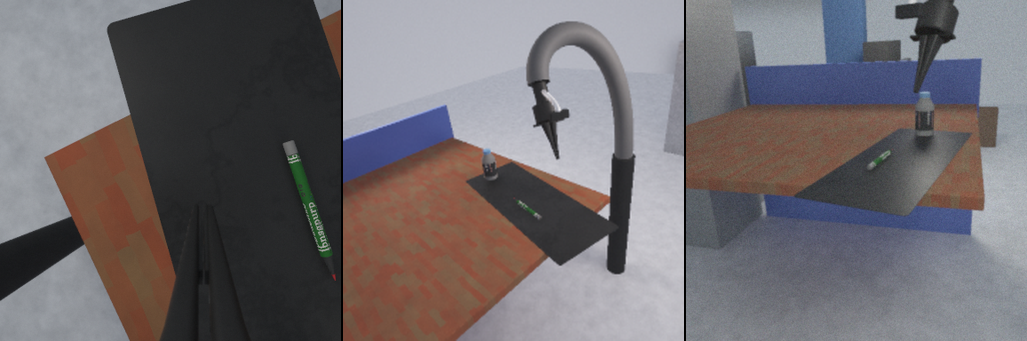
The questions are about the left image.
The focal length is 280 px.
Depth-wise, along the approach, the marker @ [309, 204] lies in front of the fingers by 13.0 cm.
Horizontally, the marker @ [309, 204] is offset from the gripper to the right.
